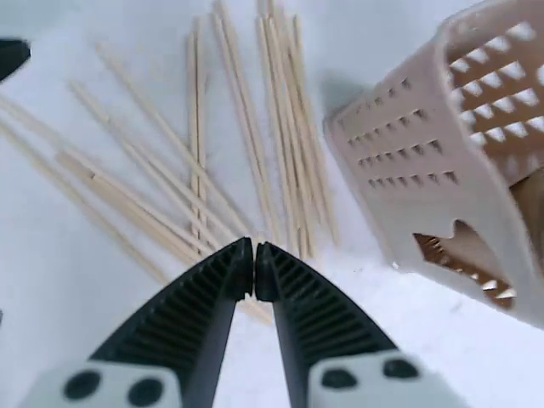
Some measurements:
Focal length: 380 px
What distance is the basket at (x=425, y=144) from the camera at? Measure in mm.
182 mm.
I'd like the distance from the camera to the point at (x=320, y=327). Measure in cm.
9.4 cm.
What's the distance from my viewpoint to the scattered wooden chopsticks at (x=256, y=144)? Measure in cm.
28.0 cm.
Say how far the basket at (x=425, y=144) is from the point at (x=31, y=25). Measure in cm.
26.9 cm.
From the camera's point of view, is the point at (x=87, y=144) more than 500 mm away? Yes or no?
No.
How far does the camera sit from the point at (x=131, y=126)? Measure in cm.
27.0 cm.
